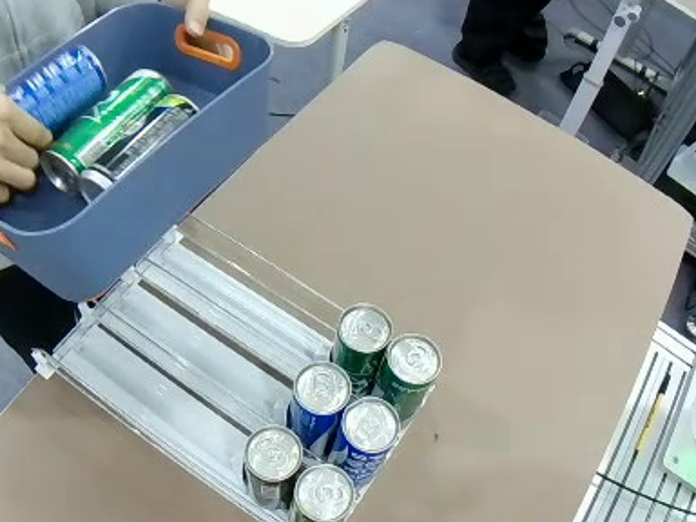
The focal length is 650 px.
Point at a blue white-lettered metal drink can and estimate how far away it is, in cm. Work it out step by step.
Location: (367, 432)
Edge pixels: (339, 423), (388, 454)
Apparent size = sqrt((388 - 339)^2 + (454 - 423)^2) = 58 px
Real size: about 5.0 cm
Distance = focal length * real size / apparent size = 650 * 5.0 / 58 = 56.0 cm
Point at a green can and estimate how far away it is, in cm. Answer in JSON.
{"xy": [118, 118], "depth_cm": 53.5}
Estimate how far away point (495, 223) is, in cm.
86.3
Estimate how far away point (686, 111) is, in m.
1.559
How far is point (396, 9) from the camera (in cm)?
255.0
